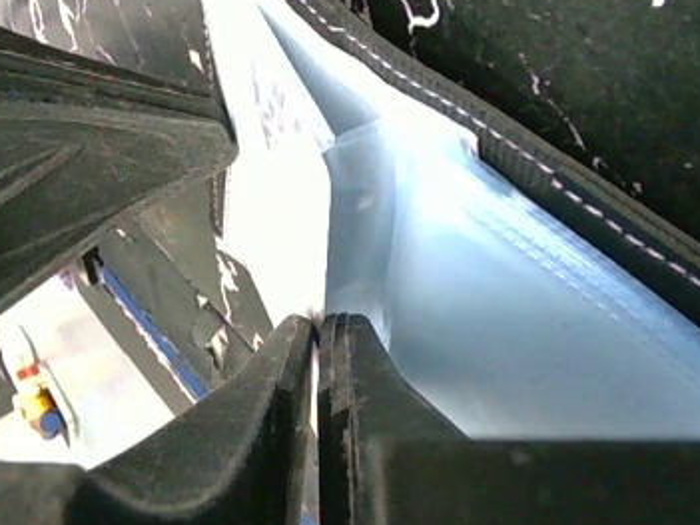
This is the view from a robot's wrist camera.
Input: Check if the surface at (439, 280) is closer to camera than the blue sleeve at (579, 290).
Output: no
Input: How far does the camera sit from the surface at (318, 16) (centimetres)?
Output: 13.3
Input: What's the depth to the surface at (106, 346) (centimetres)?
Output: 47.2
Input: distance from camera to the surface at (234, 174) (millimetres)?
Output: 189
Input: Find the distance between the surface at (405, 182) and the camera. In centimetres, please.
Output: 12.7
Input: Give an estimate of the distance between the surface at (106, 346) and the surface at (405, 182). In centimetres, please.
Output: 38.3
